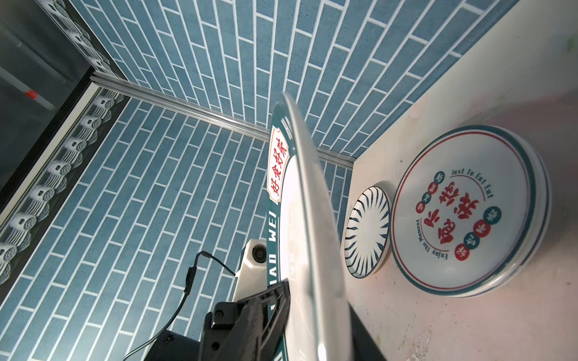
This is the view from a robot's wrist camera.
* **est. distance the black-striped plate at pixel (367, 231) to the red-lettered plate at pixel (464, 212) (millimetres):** 263
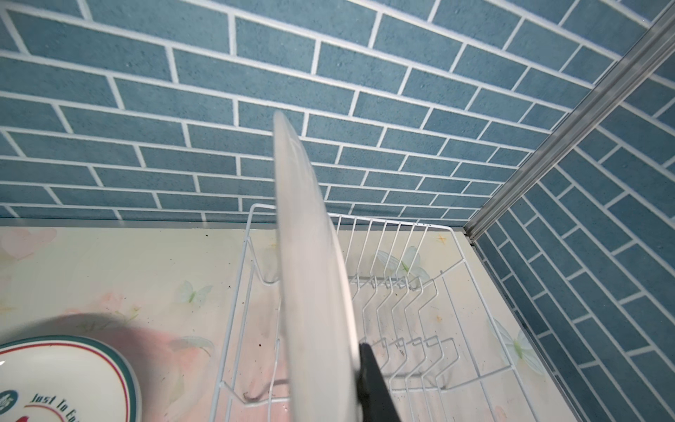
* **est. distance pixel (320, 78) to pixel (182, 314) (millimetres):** 351
